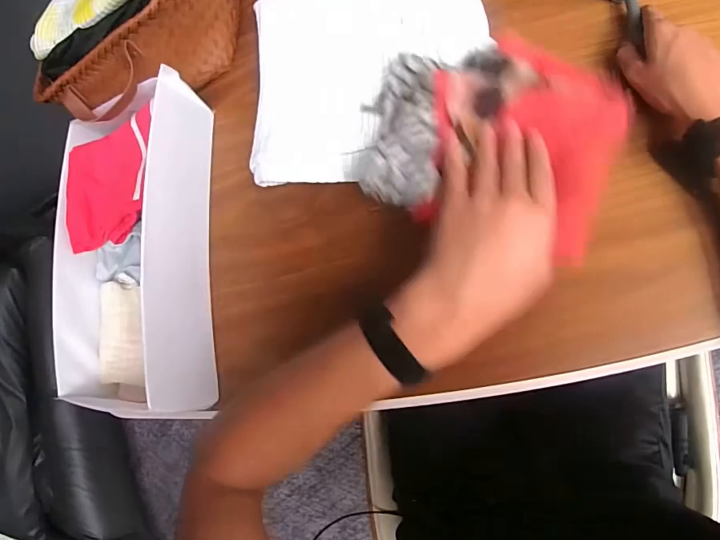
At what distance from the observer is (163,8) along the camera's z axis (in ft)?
1.583

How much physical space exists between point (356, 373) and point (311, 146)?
25.1 centimetres

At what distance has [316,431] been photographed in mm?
372

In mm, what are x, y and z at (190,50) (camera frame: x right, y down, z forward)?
(-232, -278, 572)

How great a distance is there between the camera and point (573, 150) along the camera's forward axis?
35.9cm

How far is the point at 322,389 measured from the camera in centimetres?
36.3

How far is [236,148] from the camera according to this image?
0.608 metres

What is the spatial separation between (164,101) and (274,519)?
1.301m

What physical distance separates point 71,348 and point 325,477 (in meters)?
0.931

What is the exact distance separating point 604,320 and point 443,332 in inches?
7.04

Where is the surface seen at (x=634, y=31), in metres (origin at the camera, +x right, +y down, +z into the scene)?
(0.261, -0.233, 0.383)

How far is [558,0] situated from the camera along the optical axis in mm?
442

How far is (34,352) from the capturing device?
141.2 cm

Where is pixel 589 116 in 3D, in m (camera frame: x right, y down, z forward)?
(0.188, -0.128, 0.362)

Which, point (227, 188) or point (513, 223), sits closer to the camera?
point (513, 223)

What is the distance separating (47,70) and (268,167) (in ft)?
1.160

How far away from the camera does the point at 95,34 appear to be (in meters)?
0.495

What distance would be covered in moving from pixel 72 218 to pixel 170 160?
0.639 ft

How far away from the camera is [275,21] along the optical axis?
54.9 cm
